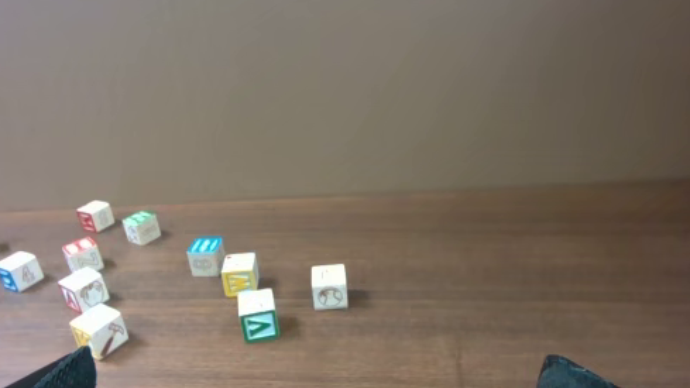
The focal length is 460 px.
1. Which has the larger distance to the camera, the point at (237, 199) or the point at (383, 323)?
The point at (237, 199)
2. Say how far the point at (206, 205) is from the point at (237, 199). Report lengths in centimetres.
4.4 cm
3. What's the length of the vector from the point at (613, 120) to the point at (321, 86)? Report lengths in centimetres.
36.1 cm
